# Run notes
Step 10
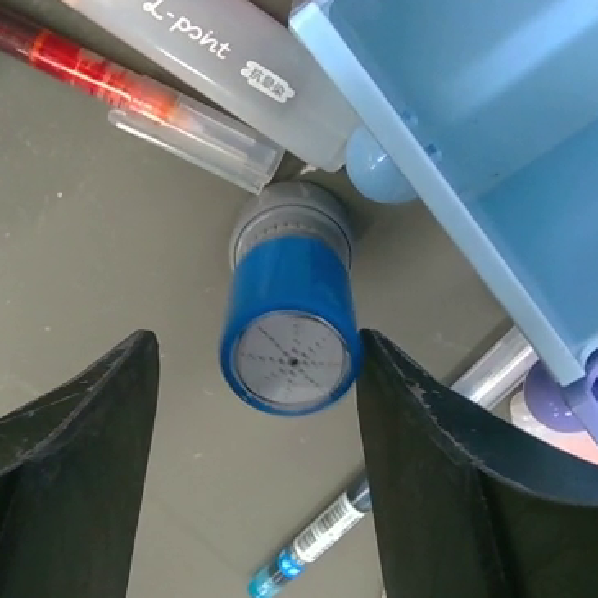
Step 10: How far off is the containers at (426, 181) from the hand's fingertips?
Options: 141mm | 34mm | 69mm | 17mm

69mm

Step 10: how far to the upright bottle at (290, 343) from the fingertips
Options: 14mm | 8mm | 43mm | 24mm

24mm

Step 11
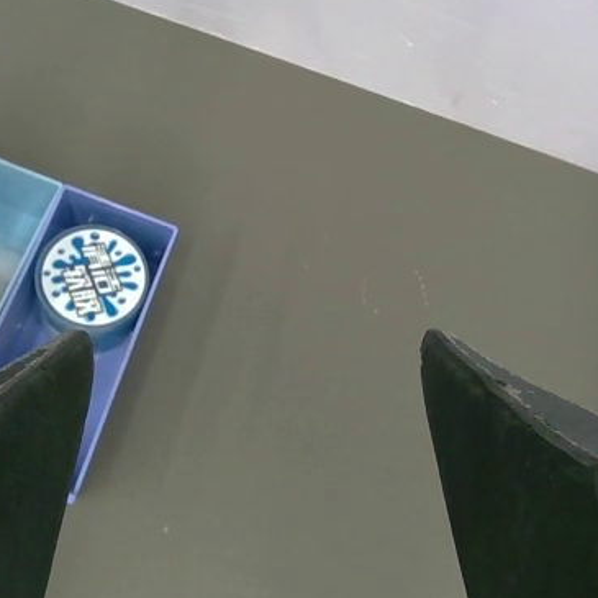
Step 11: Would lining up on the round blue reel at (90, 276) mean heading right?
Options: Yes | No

No

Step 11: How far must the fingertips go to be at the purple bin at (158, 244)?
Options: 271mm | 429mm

271mm

